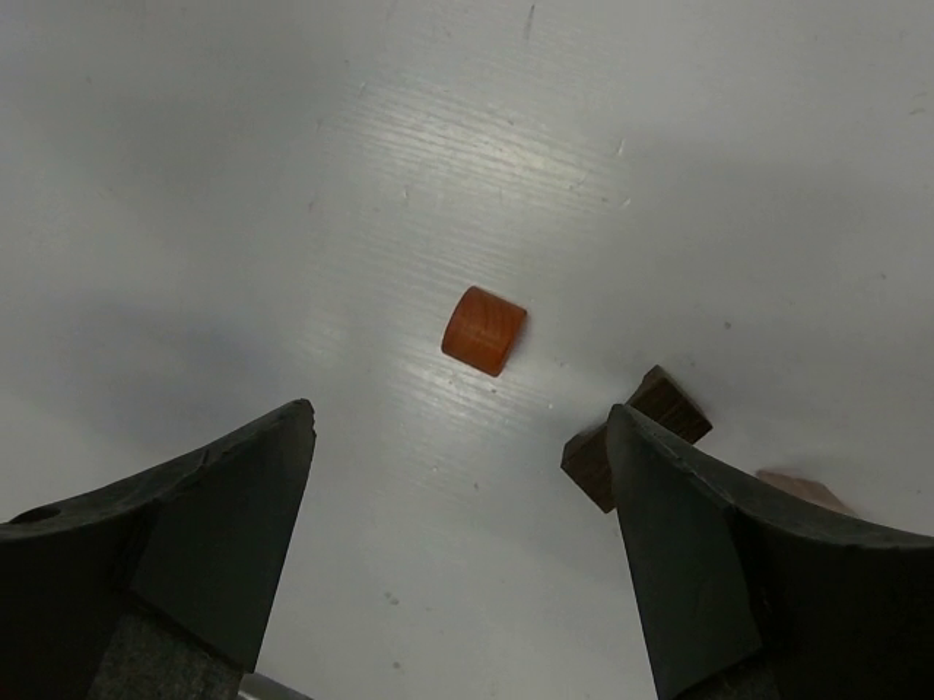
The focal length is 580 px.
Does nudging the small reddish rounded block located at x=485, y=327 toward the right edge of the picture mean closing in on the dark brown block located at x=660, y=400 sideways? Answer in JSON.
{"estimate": "yes"}
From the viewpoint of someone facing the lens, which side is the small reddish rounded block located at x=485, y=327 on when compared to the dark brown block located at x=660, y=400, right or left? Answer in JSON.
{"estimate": "right"}
